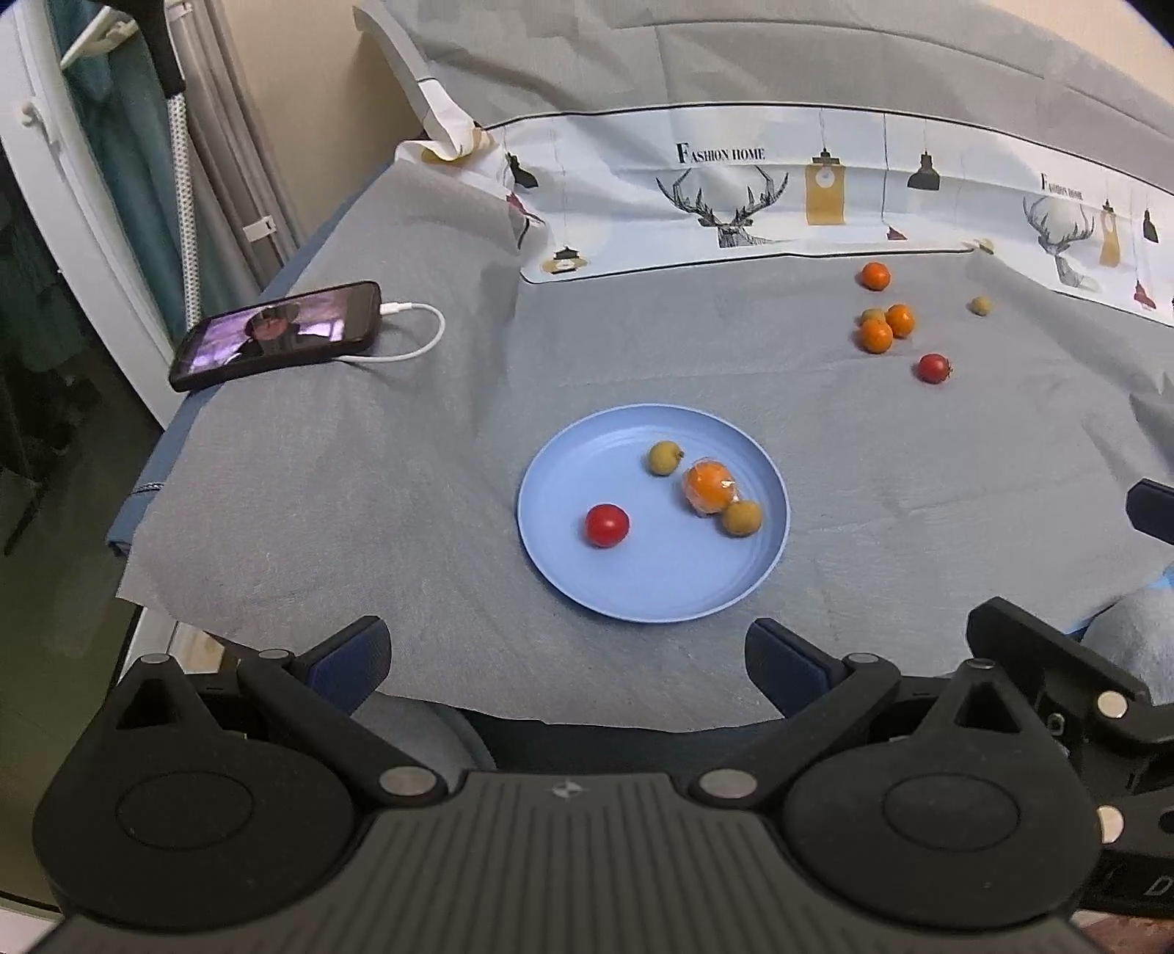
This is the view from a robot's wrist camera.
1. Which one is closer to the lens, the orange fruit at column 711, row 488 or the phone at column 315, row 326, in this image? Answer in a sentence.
For the orange fruit at column 711, row 488 versus the phone at column 315, row 326, closer to the camera is the phone.
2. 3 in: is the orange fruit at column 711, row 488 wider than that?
No
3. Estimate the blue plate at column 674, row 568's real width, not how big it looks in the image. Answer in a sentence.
The breadth of the blue plate at column 674, row 568 is about 8 in.
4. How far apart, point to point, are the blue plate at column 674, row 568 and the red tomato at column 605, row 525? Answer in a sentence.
Measured point to point, the blue plate at column 674, row 568 and the red tomato at column 605, row 525 are 2 in apart.
